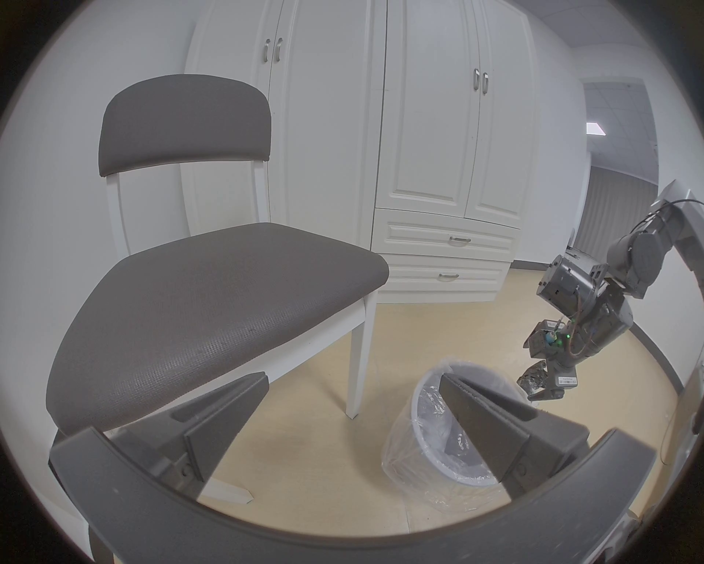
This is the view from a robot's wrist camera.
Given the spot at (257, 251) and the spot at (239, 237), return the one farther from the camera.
spot at (239, 237)
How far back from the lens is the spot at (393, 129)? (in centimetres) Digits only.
54.9
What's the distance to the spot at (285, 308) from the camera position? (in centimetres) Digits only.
14.1
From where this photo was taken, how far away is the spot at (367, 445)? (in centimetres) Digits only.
37.5
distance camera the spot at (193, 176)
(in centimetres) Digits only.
55.3
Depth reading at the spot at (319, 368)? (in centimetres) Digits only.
58.0
